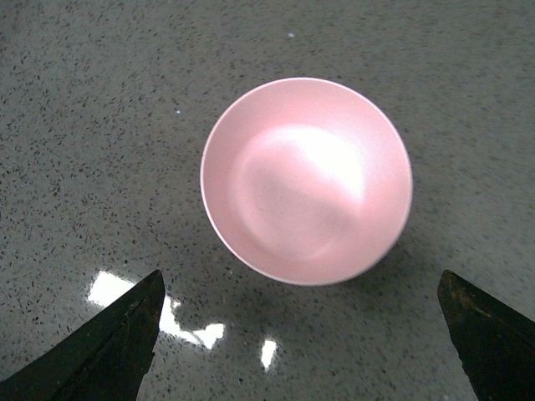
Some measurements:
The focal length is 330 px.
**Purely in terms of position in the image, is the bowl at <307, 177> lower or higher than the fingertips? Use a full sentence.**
The bowl at <307, 177> is higher in the image.

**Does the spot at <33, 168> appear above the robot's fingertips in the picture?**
Yes.

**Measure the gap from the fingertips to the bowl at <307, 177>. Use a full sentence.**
The gap from the gripper tips to the bowl at <307, 177> is around 13.9 cm.

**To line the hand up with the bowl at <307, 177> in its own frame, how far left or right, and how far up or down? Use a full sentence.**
To center the bowl at <307, 177> on the tool axis, the gripper moves 1.9 cm to the right and 3.0 cm down.

